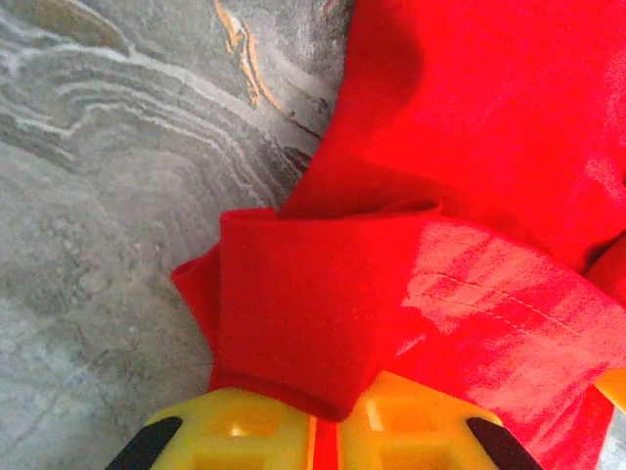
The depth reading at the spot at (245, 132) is 0.069 m.
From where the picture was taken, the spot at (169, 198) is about 0.066 m away.
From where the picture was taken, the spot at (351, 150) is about 0.076 m away.
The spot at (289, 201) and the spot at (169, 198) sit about 0.022 m from each other.
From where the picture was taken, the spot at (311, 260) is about 0.061 m away.
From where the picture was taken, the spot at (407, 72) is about 0.077 m away.
